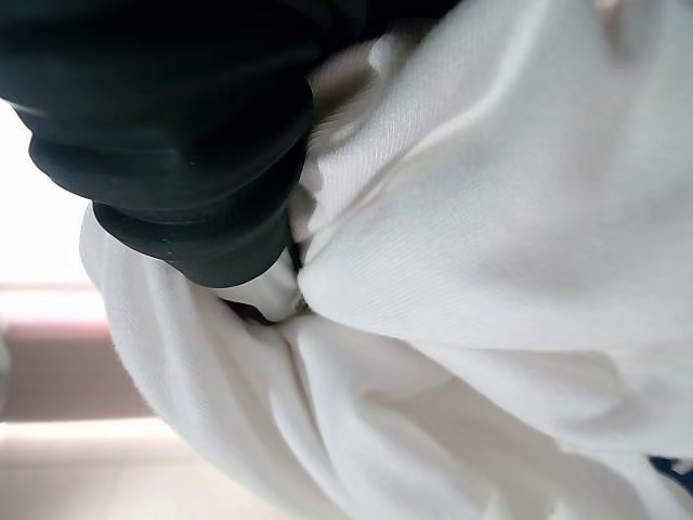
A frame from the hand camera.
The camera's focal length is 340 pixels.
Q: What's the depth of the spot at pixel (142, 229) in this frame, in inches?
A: It's roughly 2.5 in from the lens.
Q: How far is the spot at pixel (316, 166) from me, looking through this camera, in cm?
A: It's roughly 6.5 cm from the lens.
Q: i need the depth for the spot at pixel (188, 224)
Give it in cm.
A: The camera is 6.2 cm from the spot at pixel (188, 224).
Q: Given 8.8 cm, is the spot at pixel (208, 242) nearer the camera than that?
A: Yes.
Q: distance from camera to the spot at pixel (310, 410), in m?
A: Roughly 0.092 m.
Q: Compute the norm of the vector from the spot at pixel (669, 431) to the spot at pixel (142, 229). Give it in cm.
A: I get 11.3 cm.
